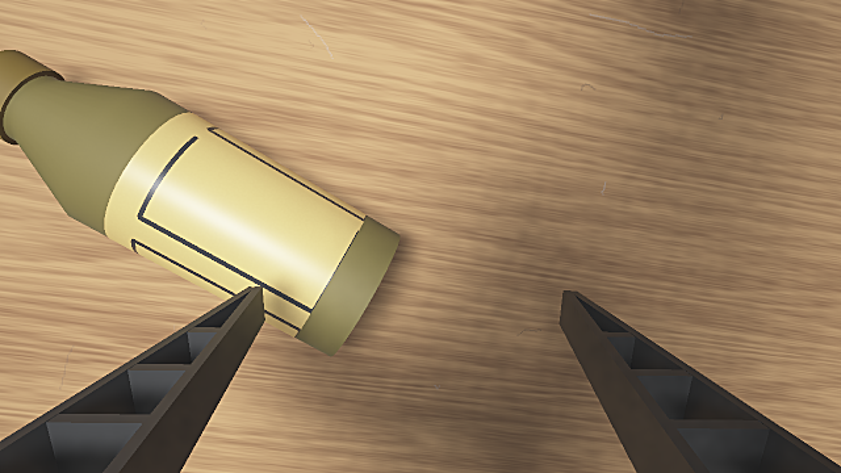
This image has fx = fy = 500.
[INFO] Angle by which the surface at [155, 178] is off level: 12°
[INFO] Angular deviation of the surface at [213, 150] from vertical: 37°
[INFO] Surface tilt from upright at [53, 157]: 61°
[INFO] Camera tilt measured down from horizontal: 81°
